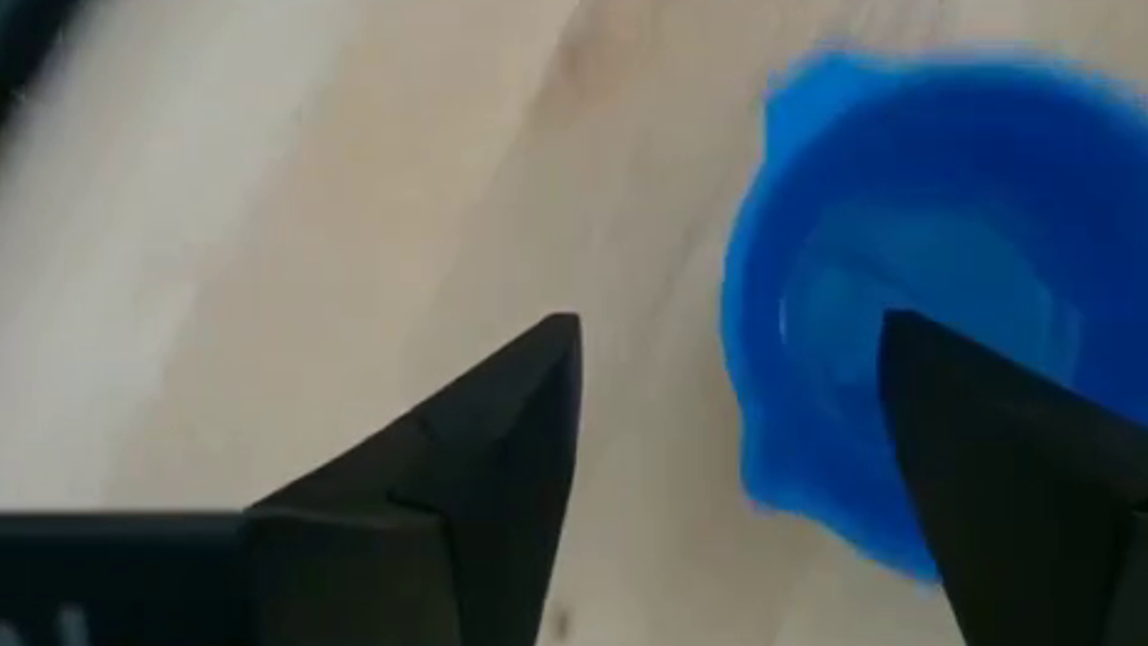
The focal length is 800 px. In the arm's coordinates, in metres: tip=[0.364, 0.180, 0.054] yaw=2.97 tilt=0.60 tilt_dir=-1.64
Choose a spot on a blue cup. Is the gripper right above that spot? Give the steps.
Blue cup: pixel (985, 191)
Where the gripper would land: (738, 364)
Offset right in the picture ≈ 0.049 m
Offset up in the picture ≈ 0.035 m
Picture right, in the arm's axes = (cos(yaw), sin(yaw)) = (cos(2.97), sin(2.97)) = (-0.985, 0.171)
Picture up, in the arm's axes = (-sin(yaw), cos(yaw)) = (-0.171, -0.985)
Move = offset right · picture right + offset up · picture up = 0.049 · (-0.985, 0.171) + 0.035 · (-0.171, -0.985) = (-0.054, -0.026) m
Goal = tip + move = (0.364, 0.180) + (-0.054, -0.026) = (0.310, 0.154) m
Length of the move = √((-0.054)² + (-0.026)²) = 0.060 m
Lined up (within 0.02 m)? 0.060 ≥ 0.02, so no
